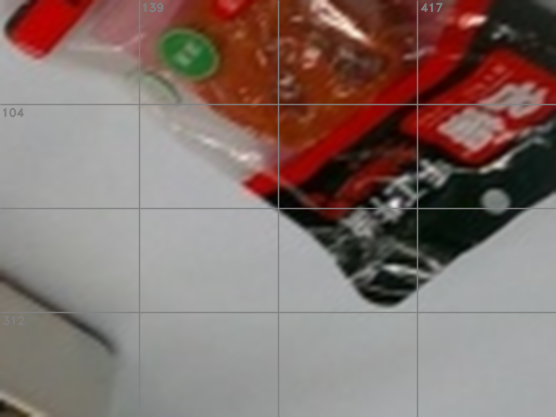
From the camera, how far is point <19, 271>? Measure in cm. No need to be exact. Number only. 36
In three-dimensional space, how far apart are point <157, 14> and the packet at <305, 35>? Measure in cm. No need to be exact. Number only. 4
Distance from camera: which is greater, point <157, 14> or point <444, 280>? point <444, 280>
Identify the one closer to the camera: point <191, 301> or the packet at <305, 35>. packet at <305, 35>
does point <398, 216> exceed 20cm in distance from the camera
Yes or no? Yes.
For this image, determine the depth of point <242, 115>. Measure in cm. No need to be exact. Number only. 26
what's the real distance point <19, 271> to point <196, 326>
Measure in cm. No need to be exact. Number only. 7
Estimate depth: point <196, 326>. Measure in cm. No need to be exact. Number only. 37
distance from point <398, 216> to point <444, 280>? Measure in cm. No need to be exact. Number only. 5
